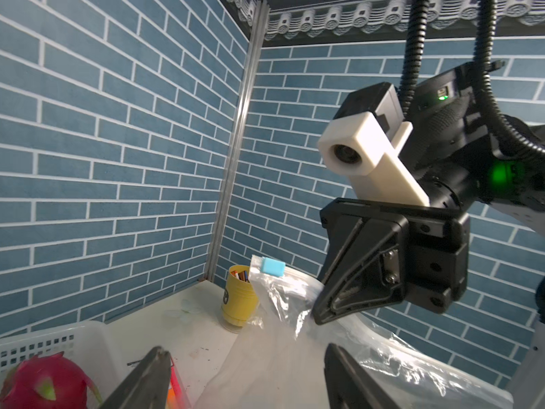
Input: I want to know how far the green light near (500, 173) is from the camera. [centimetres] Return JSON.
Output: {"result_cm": 22.6}
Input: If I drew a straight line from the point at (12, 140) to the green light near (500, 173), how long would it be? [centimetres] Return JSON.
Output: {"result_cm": 62.0}
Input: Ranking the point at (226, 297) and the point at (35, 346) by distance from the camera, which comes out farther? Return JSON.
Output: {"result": "point at (226, 297)"}
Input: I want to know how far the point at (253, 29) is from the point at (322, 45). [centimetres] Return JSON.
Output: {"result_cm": 23.6}
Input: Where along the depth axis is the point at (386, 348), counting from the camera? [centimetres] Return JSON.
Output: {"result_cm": 15.2}
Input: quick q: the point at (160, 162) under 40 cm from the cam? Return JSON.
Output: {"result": false}
